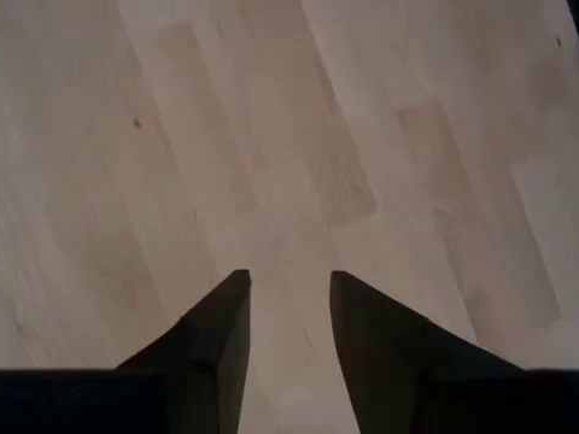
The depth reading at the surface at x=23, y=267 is 236 millimetres.
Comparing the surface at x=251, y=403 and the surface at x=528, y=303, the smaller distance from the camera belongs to the surface at x=251, y=403.
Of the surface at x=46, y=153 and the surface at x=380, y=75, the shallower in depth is the surface at x=46, y=153.
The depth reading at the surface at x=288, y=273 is 288 millimetres.
